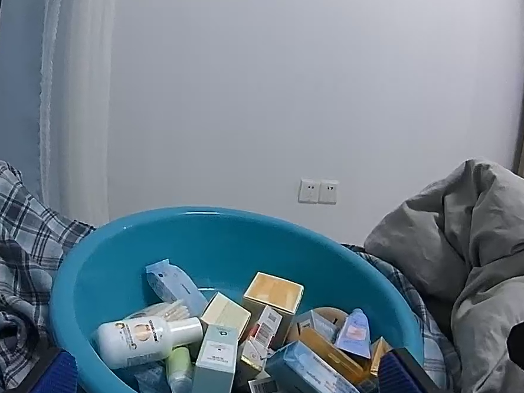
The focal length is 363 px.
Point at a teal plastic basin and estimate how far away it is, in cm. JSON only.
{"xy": [112, 254], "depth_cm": 37.2}
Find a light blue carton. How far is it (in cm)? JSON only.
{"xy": [312, 375], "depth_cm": 25.2}
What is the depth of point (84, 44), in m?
0.644
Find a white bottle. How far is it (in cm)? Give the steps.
Location: (146, 334)
Edges: (145, 316), (154, 362)
Apparent size = √((154 − 145)² + (362 − 316)²) = 47 px
Actual size ≈ 3.8 cm
Distance = focal length × actual size ÷ apparent size = 363 × 3.8 ÷ 47 = 29.3 cm
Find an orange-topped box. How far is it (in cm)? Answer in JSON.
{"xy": [273, 296], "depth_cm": 38.9}
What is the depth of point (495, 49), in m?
1.215
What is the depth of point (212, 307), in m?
0.351
